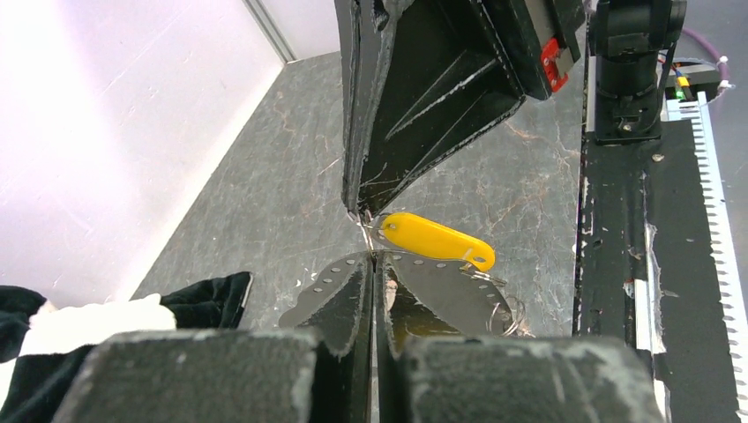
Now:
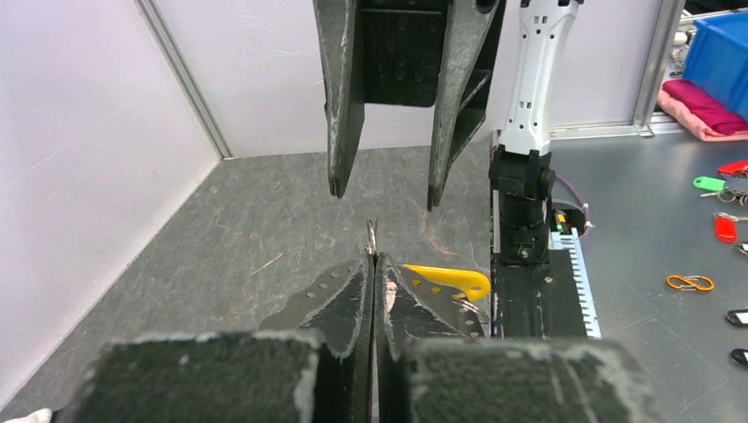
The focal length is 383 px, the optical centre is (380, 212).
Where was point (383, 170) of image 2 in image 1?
hidden
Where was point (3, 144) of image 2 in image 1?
[81, 62]
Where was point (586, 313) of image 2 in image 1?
[708, 195]
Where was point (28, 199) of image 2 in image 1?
[113, 115]
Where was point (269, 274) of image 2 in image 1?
[335, 173]
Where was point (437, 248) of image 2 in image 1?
[516, 132]
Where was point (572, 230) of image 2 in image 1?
[699, 95]
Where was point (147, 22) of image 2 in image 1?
out of view
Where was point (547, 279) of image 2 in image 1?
[656, 158]
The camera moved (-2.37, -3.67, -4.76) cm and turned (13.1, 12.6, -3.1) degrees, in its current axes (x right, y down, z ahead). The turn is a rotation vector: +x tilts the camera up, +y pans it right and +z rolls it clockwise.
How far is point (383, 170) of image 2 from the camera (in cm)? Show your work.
Match in image 1: hidden, so can't triangulate
Estimated depth ≈ 84.5 cm
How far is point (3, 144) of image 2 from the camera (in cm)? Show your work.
Match in image 1: (81, 62)
Lens distortion: small
With the camera's turn undone = (81, 62) rotated by (-13.1, -12.6, 3.1) degrees = (-45, 115)
Shift in x = -45 - 3 = -48 px
Pixels from centre = -45 - 380 = -425 px
Depth = (focal length * move right - pixels from centre * move ahead) / shift = (383 * (-2.37) - (-425) * (-4.76)) / (-48) = (-907.71 - 2023) / (-48) = -2930.71 / (-48) = 61.1 cm
